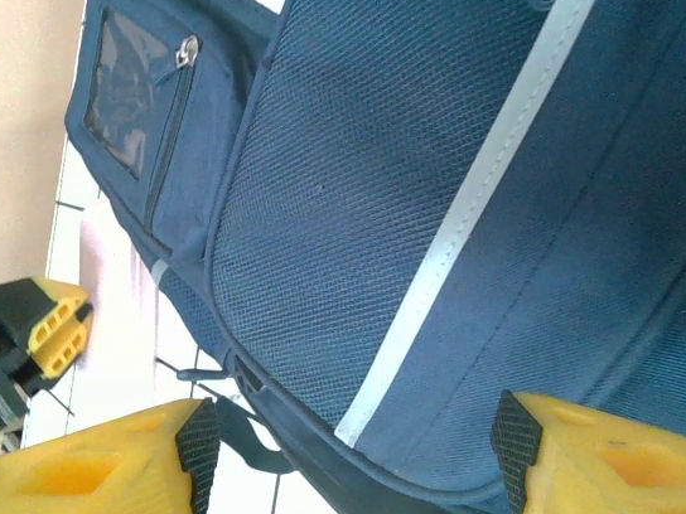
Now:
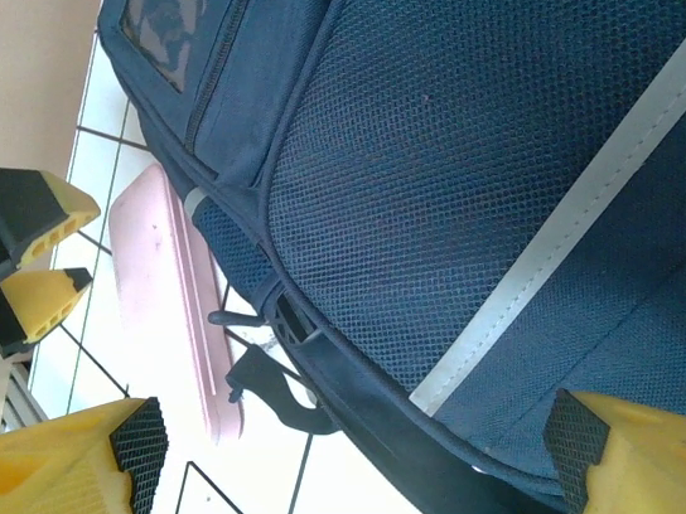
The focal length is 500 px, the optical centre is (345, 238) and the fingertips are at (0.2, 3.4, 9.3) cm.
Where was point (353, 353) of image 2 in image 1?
[289, 399]
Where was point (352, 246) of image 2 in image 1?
[280, 308]
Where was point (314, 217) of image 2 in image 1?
[249, 285]
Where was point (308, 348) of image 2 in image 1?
[264, 396]
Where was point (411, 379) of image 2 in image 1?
[335, 417]
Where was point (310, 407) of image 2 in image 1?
[275, 450]
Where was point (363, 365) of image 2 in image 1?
[297, 409]
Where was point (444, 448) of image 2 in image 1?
[366, 475]
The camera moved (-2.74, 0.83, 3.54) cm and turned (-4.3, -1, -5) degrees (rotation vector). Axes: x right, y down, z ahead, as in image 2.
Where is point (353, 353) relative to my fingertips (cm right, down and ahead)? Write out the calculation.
In image 1: (289, 399)
Lens distortion: small
Corrected for the turn = (289, 399) rotated by (4.3, 1, 5) degrees = (287, 353)
Disparity in x = 287 - 353 = -66 px
Pixels from centre = 287 - 345 = -58 px
Depth = (focal length * move right - pixels from centre * move ahead) / disparity = (500 * (-2.74) - (-58) * 3.54) / (-66) = (-1370 - (-205.32)) / (-66) = -1164.68 / (-66) = 17.6 cm
Right of the camera = (x - centre x) * depth / focal length = (353 - 345) * 17.6 / 500 = 0.3 cm
Down from the camera = (y - centre y) * depth / focal length = (353 - 238) * 17.6 / 500 = 4.0 cm
Offset = (right, down, depth) - fingertips = (0.3, 4.0, 17.6) - (0.2, 3.4, 9.3) = (0.1, 0.6, 8.3) cm
Between the fingers? no
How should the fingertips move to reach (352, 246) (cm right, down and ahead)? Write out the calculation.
In image 1: (280, 308)
Lens distortion: small
Corrected for the turn = (280, 308) rotated by (4.3, 1, 5) degrees = (285, 265)
Disparity in x = 285 - 352 = -67 px
Pixels from centre = 285 - 345 = -60 px
Depth = (focal length * move right - pixels from centre * move ahead) / disparity = (500 * (-2.74) - (-60) * 3.54) / (-67) = (-1370 - (-212.4)) / (-67) = -1157.6 / (-67) = 17.3 cm
Right of the camera = (x - centre x) * depth / focal length = (352 - 345) * 17.3 / 500 = 0.2 cm
Down from the camera = (y - centre y) * depth / focal length = (246 - 238) * 17.3 / 500 = 0.3 cm
Offset = (right, down, depth) - fingertips = (0.2, 0.3, 17.3) - (0.2, 3.4, 9.3) = (0.0, -3.1, 8.0) cm
Between the fingers? no
